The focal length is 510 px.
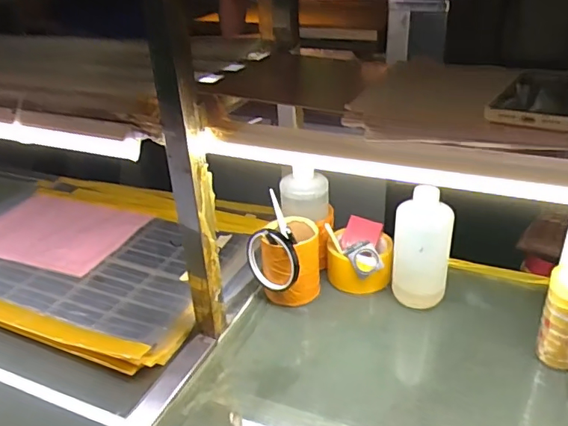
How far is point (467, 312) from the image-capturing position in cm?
69.7

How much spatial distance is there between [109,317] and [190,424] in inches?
8.44

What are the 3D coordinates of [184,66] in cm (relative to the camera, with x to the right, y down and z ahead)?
(-10.1, -14.8, 51.5)

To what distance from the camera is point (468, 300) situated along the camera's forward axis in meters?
0.71

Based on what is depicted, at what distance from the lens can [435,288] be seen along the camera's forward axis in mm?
681

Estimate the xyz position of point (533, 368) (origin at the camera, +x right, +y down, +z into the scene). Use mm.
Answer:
(300, 187, 612)

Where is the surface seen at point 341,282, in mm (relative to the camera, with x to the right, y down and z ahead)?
(83, 100, 736)

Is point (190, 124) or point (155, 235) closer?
point (190, 124)

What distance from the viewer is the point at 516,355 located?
0.63 m

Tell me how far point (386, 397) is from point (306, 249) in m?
0.21

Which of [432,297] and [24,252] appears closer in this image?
[432,297]

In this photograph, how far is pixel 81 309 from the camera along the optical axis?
727mm

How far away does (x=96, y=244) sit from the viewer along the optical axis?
98.4cm

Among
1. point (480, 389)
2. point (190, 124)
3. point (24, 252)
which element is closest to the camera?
point (190, 124)

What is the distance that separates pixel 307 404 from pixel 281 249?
19.9 cm

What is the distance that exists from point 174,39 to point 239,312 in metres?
0.38

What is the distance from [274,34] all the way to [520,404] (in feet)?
1.89

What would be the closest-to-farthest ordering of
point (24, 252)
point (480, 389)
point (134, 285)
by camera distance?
point (480, 389), point (134, 285), point (24, 252)

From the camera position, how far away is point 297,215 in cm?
76.7

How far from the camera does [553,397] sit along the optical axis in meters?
0.57

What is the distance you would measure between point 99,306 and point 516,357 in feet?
1.83

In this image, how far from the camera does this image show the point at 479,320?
0.68m
